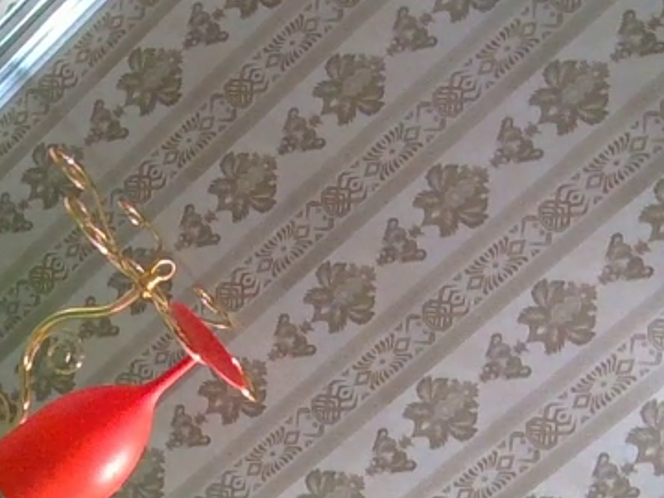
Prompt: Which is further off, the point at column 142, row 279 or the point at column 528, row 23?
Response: point at column 528, row 23

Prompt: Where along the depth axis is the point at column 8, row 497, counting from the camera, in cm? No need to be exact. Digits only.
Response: 44

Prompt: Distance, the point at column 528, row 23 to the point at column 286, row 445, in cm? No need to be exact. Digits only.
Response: 44

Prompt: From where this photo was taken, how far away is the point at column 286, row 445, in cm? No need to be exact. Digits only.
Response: 67

